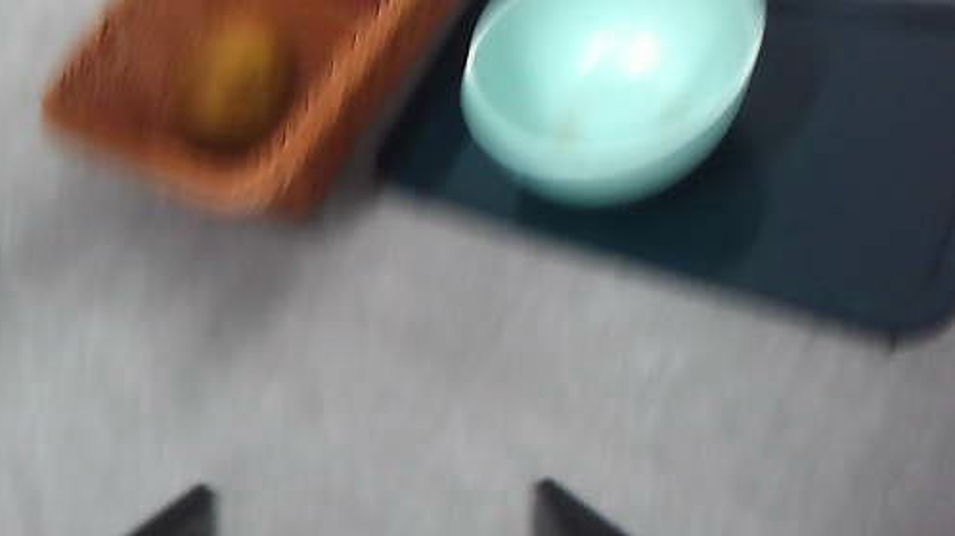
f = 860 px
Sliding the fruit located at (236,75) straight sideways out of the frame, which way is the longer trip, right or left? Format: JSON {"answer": "right"}
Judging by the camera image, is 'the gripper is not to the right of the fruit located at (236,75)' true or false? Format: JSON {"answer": "false"}
